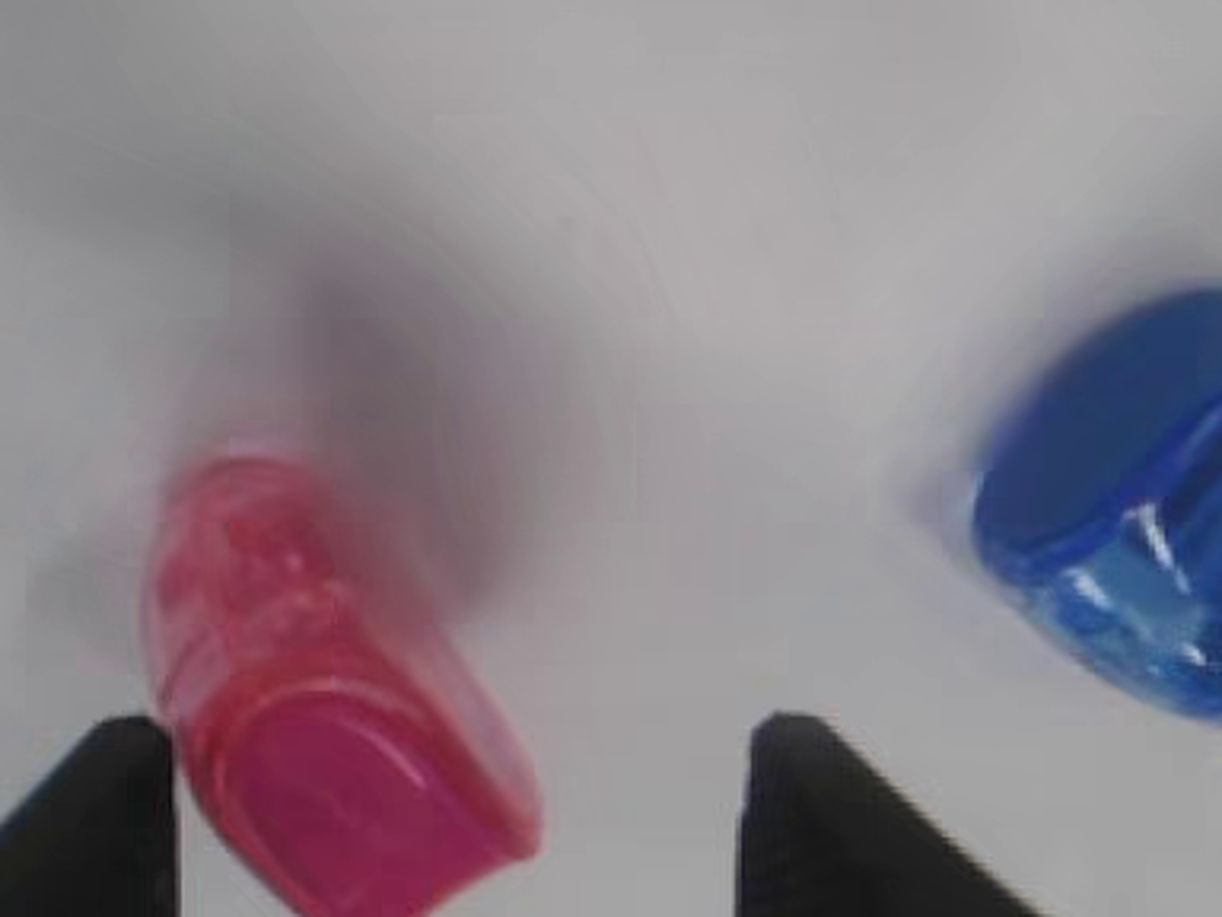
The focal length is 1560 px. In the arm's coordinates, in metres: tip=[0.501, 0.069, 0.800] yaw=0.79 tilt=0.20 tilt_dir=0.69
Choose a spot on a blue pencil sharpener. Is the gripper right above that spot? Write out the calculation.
Blue pencil sharpener: at (1217, 507)
Spot straight below the gripper: (466, 832)
Error right in the image ≈ 0.075 m
Error up in the image ≈ 0.012 m
Image right, in the arm's axes = (cos(yaw), sin(yaw)) = (cos(0.79), sin(0.79)) = (0.704, 0.710)
Image up, in the arm's axes = (-sin(yaw), cos(yaw)) = (-0.710, 0.704)
Move = error right × image right + error up × image up = 0.075 × (0.704, 0.710) + 0.012 × (-0.710, 0.704) = (0.044, 0.062) m
Goal = tip + move = (0.501, 0.069) + (0.044, 0.062) = (0.545, 0.131) m
Length of the move = √(0.044² + 0.062²) = 0.076 m
Lined up (within 0.02 m)? 0.076 ≥ 0.02, so no
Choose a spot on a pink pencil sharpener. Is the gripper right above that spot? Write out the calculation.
Pink pencil sharpener: at (323, 753)
Spot straight below the gripper: (466, 832)
Error right in the image ≈ -0.011 m
Error up in the image ≈ 0.010 m
Image right, in the arm's axes = (cos(yaw), sin(yaw)) = (cos(0.79), sin(0.79)) = (0.704, 0.710)
Image up, in the arm's axes = (-sin(yaw), cos(yaw)) = (-0.710, 0.704)
Move = error right × image right + error up × image up = -0.011 × (0.704, 0.710) + 0.010 × (-0.710, 0.704) = (-0.015, -0.001) m
Goal = tip + move = (0.501, 0.069) + (-0.015, -0.001) = (0.486, 0.068) m
Length of the move = √((-0.015)² + (-0.001)²) = 0.015 m
Lined up (within 0.02 m)? 0.015 < 0.02, so yes
